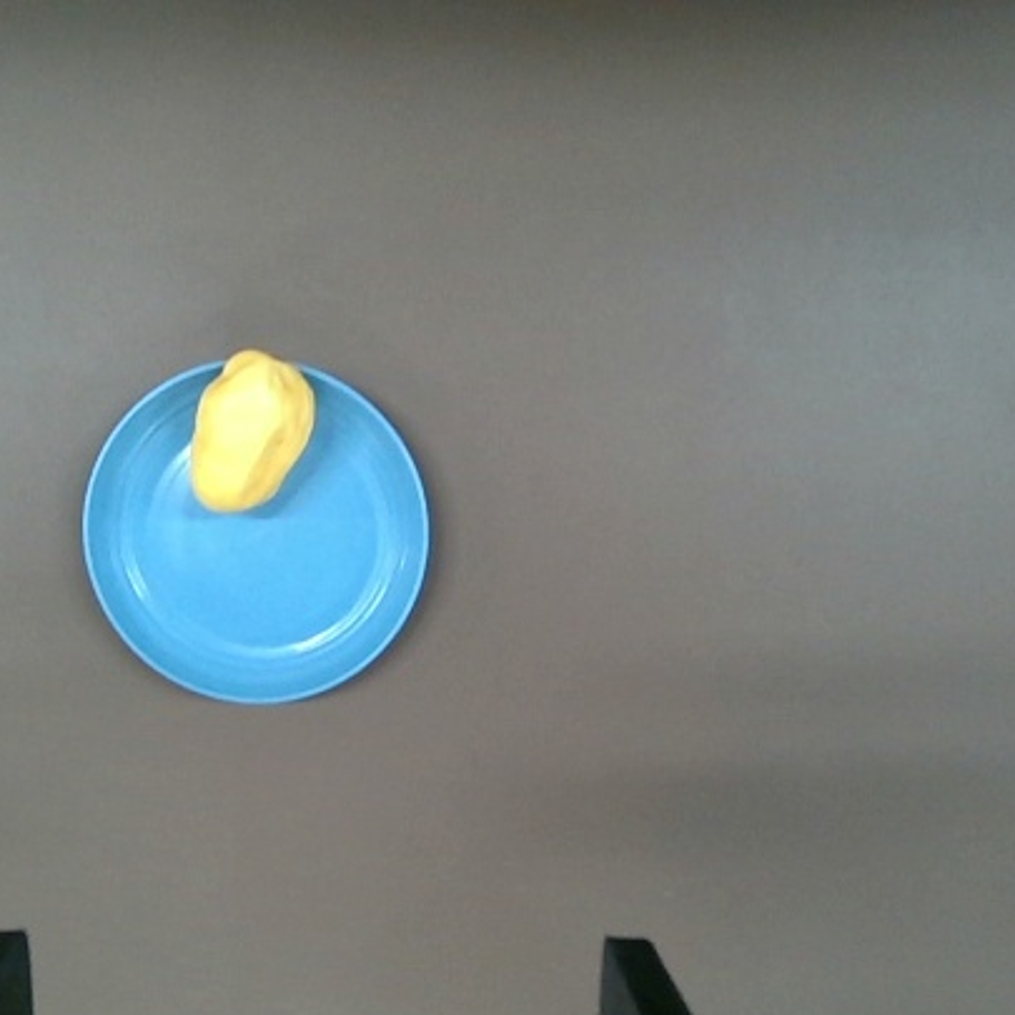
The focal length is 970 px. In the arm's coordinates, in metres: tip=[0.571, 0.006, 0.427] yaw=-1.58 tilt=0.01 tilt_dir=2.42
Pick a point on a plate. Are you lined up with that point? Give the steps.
Plate: pixel (269, 602)
Where the gripper would land: (371, 617)
Error right in the image: about -0.060 m
Error up in the image: about 0.009 m
Image right, in the arm's axes = (cos(yaw), sin(yaw)) = (cos(-1.58), sin(-1.58)) = (-0.009, -1.000)
Image up, in the arm's axes = (-sin(yaw), cos(yaw)) = (1.000, -0.009)
Move = error right * image right + error up * image up = -0.060 * (-0.009, -1.000) + 0.009 * (1.000, -0.009) = (0.010, 0.060) m
Goal = tip + move = (0.571, 0.006) + (0.010, 0.060) = (0.581, 0.066) m
Distance to move = sqrt(0.010^2 + 0.060^2) = 0.061 m
Lined up (within 0.02 m)? 0.061 >= 0.02, so no
